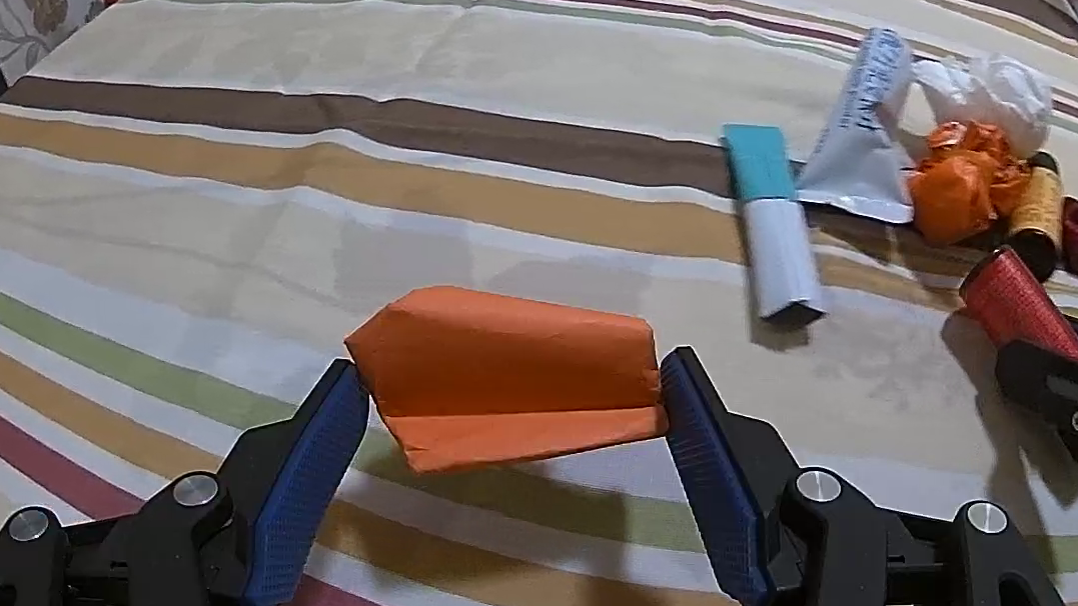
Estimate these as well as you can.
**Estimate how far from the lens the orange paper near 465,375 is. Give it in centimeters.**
11.1 centimeters.

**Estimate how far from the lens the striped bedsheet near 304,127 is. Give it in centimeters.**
23.9 centimeters.

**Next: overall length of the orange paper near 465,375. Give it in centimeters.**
5.5 centimeters.

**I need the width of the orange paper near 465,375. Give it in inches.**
1.2 inches.

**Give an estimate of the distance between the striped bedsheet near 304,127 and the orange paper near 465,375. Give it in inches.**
6.4 inches.

